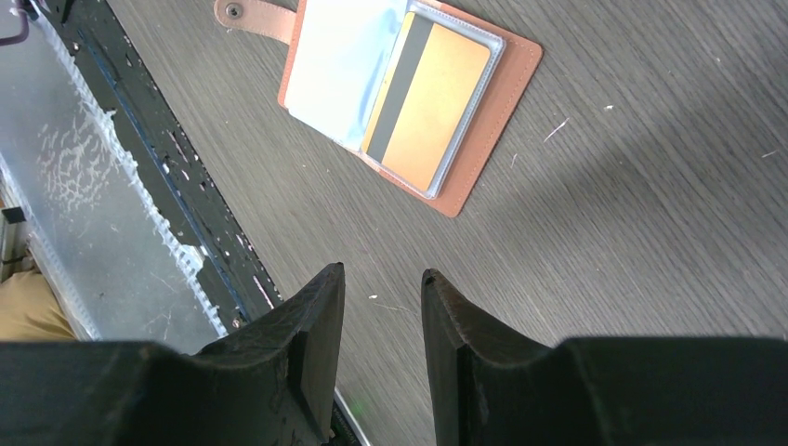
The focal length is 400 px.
How long is the gold credit card physically? Roughly is fine.
Answer:
8 cm
Determine the distance from the gold credit card located at (439, 59) to the card holder located at (520, 55). Roughly is fine.
Answer:
4 cm
What's the depth to the card holder located at (520, 55)? Roughly is fine.
Answer:
20 cm
